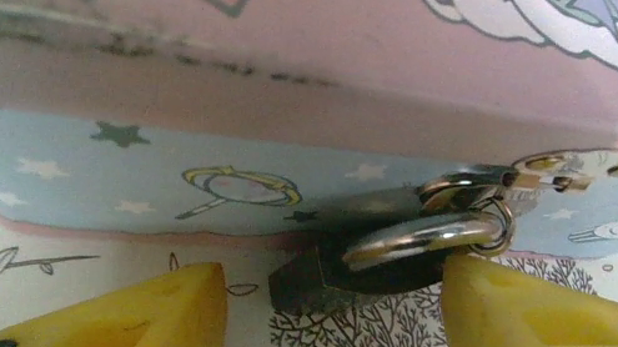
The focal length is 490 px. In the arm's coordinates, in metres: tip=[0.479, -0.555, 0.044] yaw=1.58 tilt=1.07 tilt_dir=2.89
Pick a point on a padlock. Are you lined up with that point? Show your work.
Padlock: at (338, 280)
Going straight down, the gripper lands at: (333, 283)
Offset right in the picture ≈ -0.003 m
Offset up in the picture ≈ -0.002 m
Picture right, in the arm's axes = (cos(yaw), sin(yaw)) = (cos(1.58), sin(1.58)) = (-0.009, 1.000)
Picture up, in the arm's axes = (-sin(yaw), cos(yaw)) = (-1.000, -0.009)
Move = offset right * picture right + offset up * picture up = -0.003 * (-0.009, 1.000) + (-0.002) * (-1.000, -0.009) = (0.002, -0.003) m
Target = tip + move = (0.479, -0.555) + (0.002, -0.003) = (0.481, -0.558) m
Length of the move = sqrt(0.002^2 + (-0.003)^2) = 0.004 m
Lined up (within 0.02 m)? 0.004 < 0.02, so yes
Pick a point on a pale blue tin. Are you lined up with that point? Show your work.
Pale blue tin: at (234, 167)
Going straight down, the gripper lands at: (333, 283)
Offset right in the picture ≈ -0.027 m
Offset up in the picture ≈ 0.008 m
Picture right, in the arm's axes = (cos(yaw), sin(yaw)) = (cos(1.58), sin(1.58)) = (-0.009, 1.000)
Picture up, in the arm's axes = (-sin(yaw), cos(yaw)) = (-1.000, -0.009)
Move = offset right * picture right + offset up * picture up = -0.027 * (-0.009, 1.000) + 0.008 * (-1.000, -0.009) = (-0.008, -0.027) m
Target = tip + move = (0.479, -0.555) + (-0.008, -0.027) = (0.471, -0.582) m
Length of the move = sqrt((-0.008)^2 + (-0.027)^2) = 0.028 m
Lined up (within 0.02 m)? 0.028 >= 0.02, so no
